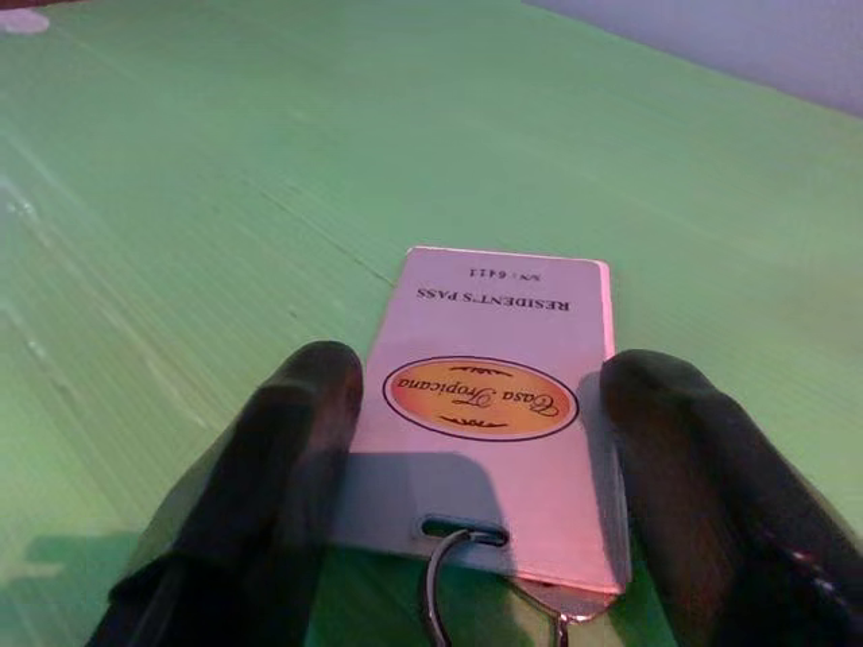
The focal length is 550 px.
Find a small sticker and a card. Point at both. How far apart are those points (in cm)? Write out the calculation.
Small sticker: pixel (478, 398), depth ~ 11.3 cm
Card: pixel (483, 434), depth ~ 10.5 cm
Difference across the image ~ 0.6 cm
Depth difference = 11.3 - 10.5 = 0.8 cm
Straight-line distance = sqrt(difference across the image**2 + depth difference**2) = sqrt(0.6**2 + 0.8**2) = 1.0 cm
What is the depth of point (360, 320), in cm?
14.0
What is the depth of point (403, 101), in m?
0.230
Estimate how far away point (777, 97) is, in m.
0.249
